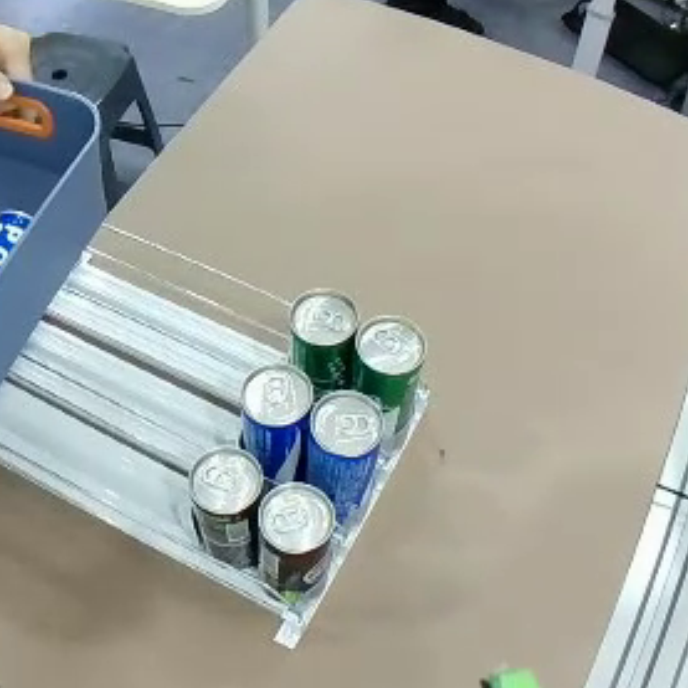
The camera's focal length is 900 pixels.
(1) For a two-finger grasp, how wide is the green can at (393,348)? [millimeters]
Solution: approximately 45 millimeters
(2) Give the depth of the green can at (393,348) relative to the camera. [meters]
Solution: approximately 0.640 meters
